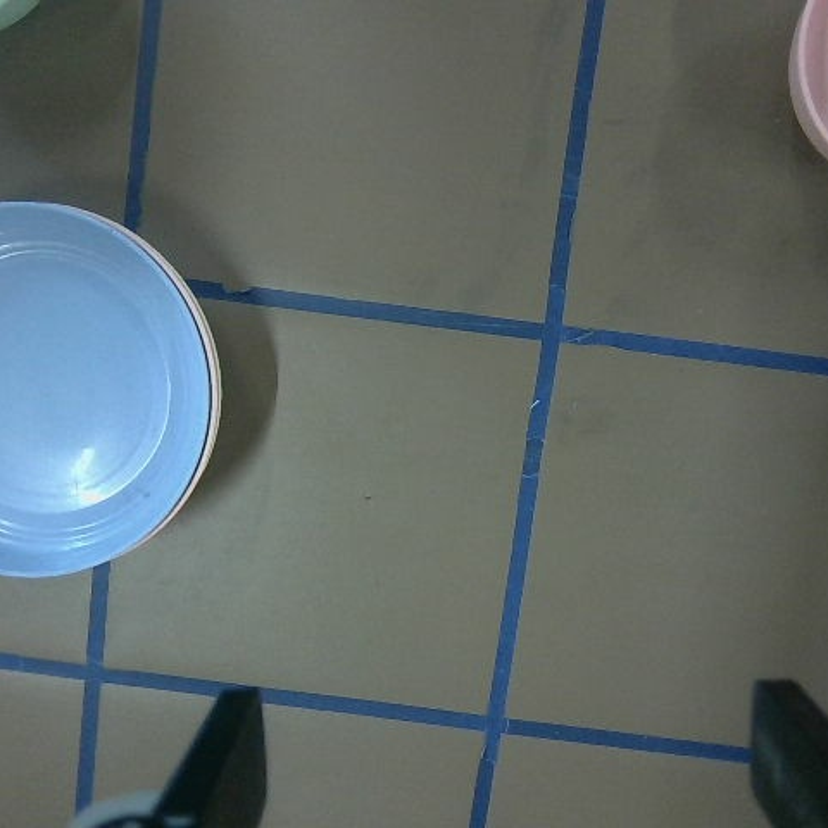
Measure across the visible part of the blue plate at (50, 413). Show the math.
Real size ~ 20.0 cm
Edge pixels: (50, 206), (50, 573)
Apparent size = 573 - 206 = 367 px
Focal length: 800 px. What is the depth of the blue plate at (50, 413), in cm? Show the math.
Depth = focal length * real size / apparent size = 800 * 20.0 / 367 = 43.6 cm
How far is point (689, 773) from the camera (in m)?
0.49
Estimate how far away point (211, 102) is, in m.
0.45
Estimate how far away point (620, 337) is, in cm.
46.3
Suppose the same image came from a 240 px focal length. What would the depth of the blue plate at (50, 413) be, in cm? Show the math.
Depth = focal length * real size / apparent size = 240 * 20.0 / 367 = 13.1 cm
